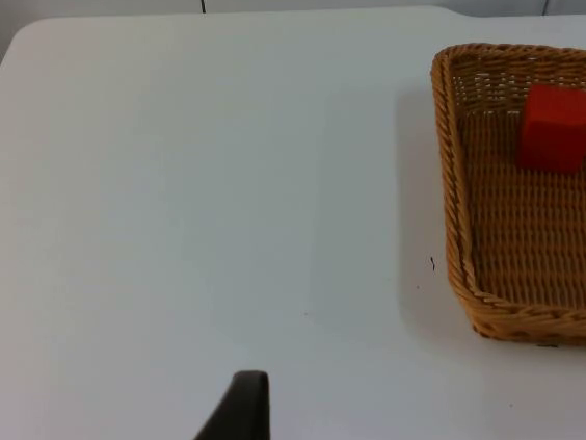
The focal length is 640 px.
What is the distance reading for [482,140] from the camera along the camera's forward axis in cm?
58.3

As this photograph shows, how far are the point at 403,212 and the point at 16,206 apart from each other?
33.8 centimetres

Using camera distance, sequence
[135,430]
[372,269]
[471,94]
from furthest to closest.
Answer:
[471,94] > [372,269] > [135,430]

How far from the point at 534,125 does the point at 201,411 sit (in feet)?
1.119

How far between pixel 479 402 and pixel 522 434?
3.2cm

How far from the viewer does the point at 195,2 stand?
76.8cm

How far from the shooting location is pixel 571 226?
51.2 cm

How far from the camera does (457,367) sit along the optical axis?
44.5cm

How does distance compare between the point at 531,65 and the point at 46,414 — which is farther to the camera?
the point at 531,65

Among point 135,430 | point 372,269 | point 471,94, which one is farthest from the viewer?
point 471,94

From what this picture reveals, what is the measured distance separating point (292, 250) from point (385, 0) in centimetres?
39.3

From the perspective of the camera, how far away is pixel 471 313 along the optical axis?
1.370ft

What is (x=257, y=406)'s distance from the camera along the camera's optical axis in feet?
0.427

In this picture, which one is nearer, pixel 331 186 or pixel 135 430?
pixel 135 430

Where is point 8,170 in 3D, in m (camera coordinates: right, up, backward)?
(-0.263, 0.046, -0.595)

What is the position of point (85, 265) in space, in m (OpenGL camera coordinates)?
(-0.168, -0.037, -0.515)

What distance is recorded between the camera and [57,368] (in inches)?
17.82

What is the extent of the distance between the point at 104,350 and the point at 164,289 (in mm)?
65

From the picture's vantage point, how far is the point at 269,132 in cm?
62.1

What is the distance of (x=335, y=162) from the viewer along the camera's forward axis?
589mm

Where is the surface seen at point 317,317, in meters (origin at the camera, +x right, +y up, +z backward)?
(0.018, -0.073, -0.475)

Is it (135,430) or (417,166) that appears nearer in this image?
(135,430)

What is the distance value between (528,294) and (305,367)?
171 mm
